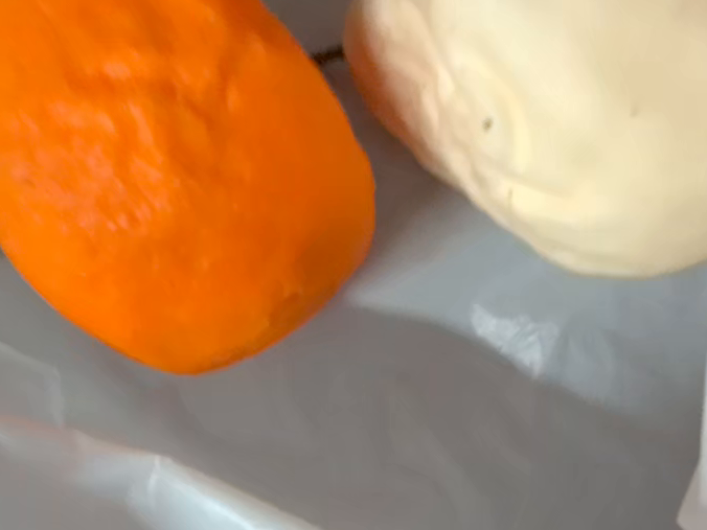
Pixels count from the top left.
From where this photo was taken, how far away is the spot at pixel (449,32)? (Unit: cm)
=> The spot at pixel (449,32) lies at roughly 10 centimeters from the camera.
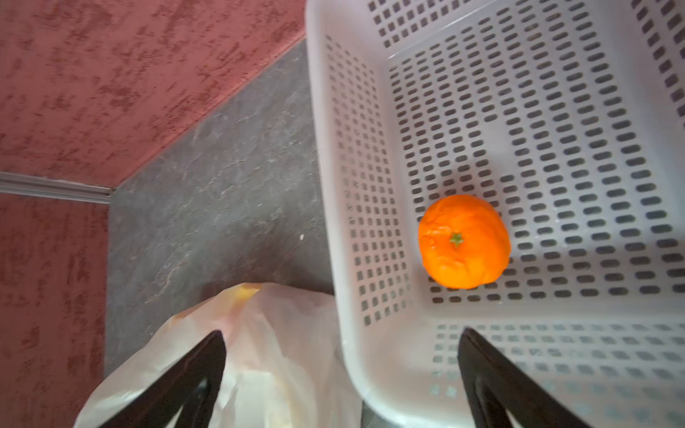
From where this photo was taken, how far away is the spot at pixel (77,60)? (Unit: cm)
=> The spot at pixel (77,60) lies at roughly 36 centimeters from the camera.
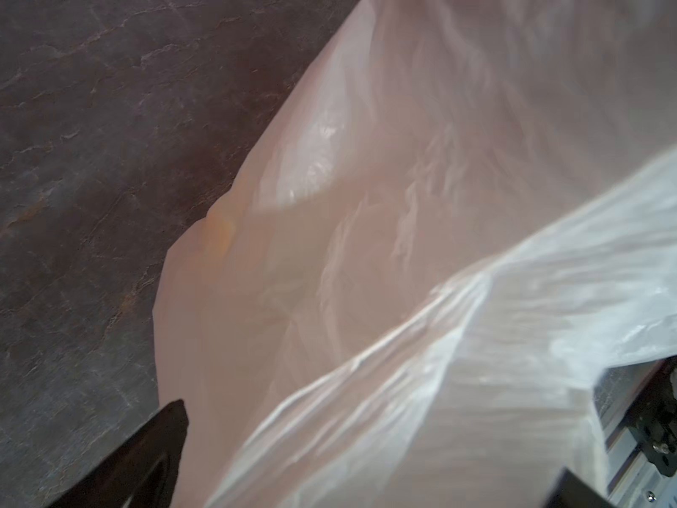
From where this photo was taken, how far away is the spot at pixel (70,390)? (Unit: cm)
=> The spot at pixel (70,390) lies at roughly 20 centimeters from the camera.
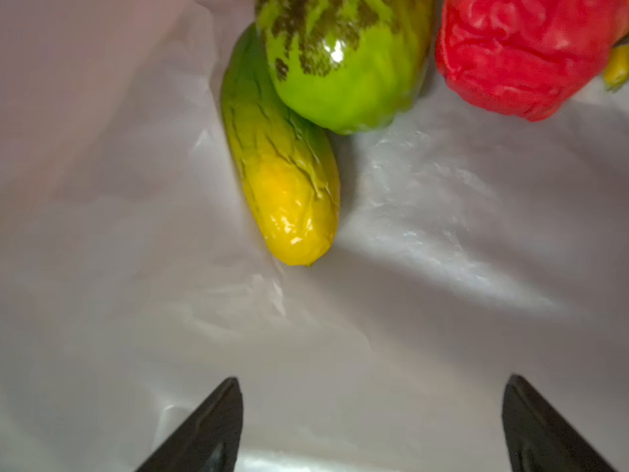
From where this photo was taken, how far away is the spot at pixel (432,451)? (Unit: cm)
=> The spot at pixel (432,451) lies at roughly 18 centimeters from the camera.
